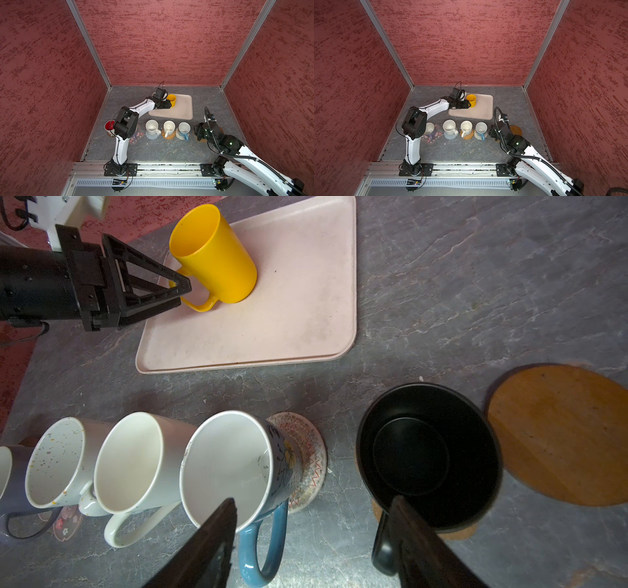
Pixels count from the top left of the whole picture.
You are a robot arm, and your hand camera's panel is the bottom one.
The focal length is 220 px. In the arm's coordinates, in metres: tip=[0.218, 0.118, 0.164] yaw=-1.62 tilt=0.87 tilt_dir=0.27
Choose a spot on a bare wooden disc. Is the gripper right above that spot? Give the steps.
Bare wooden disc: pixel (560, 434)
Going straight down, the gripper lands at: (358, 486)
Offset right in the image ≈ 0.172 m
Offset up in the image ≈ 0.043 m
Image right, in the arm's axes = (cos(yaw), sin(yaw)) = (cos(-1.62), sin(-1.62)) = (-0.049, -0.999)
Image up, in the arm's axes = (-sin(yaw), cos(yaw)) = (0.999, -0.049)
Move = offset right * image right + offset up * image up = 0.172 * (-0.049, -0.999) + 0.043 * (0.999, -0.049) = (0.035, -0.174) m
Goal = tip + move = (0.218, 0.118) + (0.035, -0.174) = (0.253, -0.056) m
Length of the move = sqrt(0.035^2 + (-0.174)^2) = 0.177 m
Lined up (within 0.02 m)? 0.177 >= 0.02, so no
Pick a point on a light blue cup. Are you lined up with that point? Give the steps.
Light blue cup: pixel (231, 467)
Going straight down, the gripper lands at: (358, 486)
Offset right in the image ≈ -0.111 m
Offset up in the image ≈ 0.019 m
Image right, in the arm's axes = (cos(yaw), sin(yaw)) = (cos(-1.62), sin(-1.62)) = (-0.049, -0.999)
Image up, in the arm's axes = (-sin(yaw), cos(yaw)) = (0.999, -0.049)
Move = offset right * image right + offset up * image up = -0.111 * (-0.049, -0.999) + 0.019 * (0.999, -0.049) = (0.024, 0.110) m
Goal = tip + move = (0.218, 0.118) + (0.024, 0.110) = (0.242, 0.228) m
Length of the move = sqrt(0.024^2 + 0.110^2) = 0.113 m
Lined up (within 0.02 m)? 0.113 >= 0.02, so no
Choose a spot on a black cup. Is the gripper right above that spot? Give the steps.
Black cup: pixel (427, 454)
Going straight down, the gripper lands at: (358, 486)
Offset right in the image ≈ 0.070 m
Offset up in the image ≈ 0.028 m
Image right, in the arm's axes = (cos(yaw), sin(yaw)) = (cos(-1.62), sin(-1.62)) = (-0.049, -0.999)
Image up, in the arm's axes = (-sin(yaw), cos(yaw)) = (0.999, -0.049)
Move = offset right * image right + offset up * image up = 0.070 * (-0.049, -0.999) + 0.028 * (0.999, -0.049) = (0.025, -0.071) m
Goal = tip + move = (0.218, 0.118) + (0.025, -0.071) = (0.243, 0.047) m
Length of the move = sqrt(0.025^2 + (-0.071)^2) = 0.075 m
Lined up (within 0.02 m)? 0.075 >= 0.02, so no
